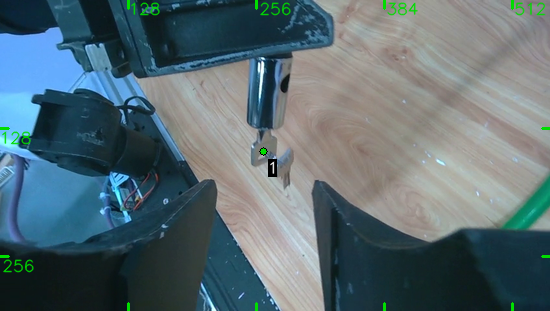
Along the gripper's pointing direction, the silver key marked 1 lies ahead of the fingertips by 2.3 cm.
